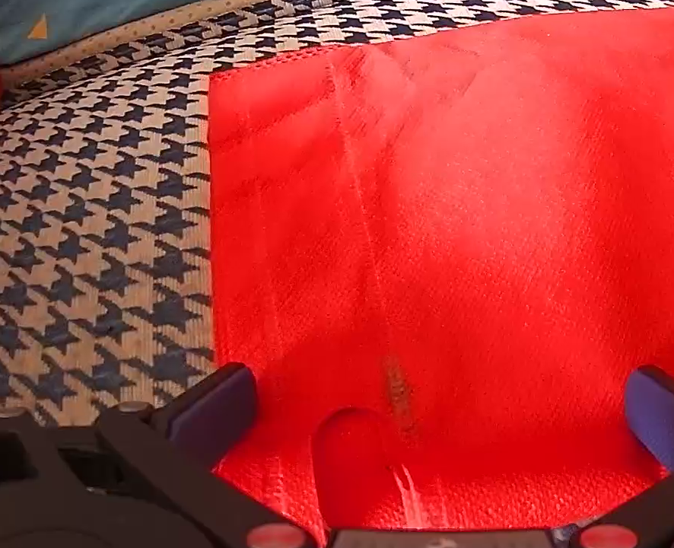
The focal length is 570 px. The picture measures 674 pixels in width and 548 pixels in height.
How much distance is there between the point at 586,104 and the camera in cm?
18.4

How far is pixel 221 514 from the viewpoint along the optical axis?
0.227ft

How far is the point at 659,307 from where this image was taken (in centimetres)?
14.8

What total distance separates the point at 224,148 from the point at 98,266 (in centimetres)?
7.1

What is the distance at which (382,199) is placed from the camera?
18.6 cm

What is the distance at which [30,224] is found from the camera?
241mm

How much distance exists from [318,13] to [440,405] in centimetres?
27.3

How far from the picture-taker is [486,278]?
164mm

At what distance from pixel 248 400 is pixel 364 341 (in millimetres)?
38

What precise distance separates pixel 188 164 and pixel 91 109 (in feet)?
0.341

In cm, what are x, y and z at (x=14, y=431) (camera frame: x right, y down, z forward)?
(-5.7, 2.8, 8.5)

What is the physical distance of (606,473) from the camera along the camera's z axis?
4.96 inches

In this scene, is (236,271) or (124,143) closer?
(236,271)

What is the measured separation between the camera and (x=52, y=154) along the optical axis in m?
0.274

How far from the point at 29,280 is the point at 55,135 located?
109mm

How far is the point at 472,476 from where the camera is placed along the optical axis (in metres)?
0.134

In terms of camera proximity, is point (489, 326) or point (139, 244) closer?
point (489, 326)

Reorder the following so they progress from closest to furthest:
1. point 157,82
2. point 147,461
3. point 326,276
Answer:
point 147,461 → point 326,276 → point 157,82

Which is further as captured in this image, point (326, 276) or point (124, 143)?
point (124, 143)

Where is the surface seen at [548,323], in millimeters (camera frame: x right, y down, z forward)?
(59, 14, 152)

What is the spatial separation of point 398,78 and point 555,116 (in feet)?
0.210

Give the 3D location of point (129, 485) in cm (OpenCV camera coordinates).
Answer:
(-3.5, 3.4, 8.4)

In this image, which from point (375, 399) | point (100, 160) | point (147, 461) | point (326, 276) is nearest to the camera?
point (147, 461)
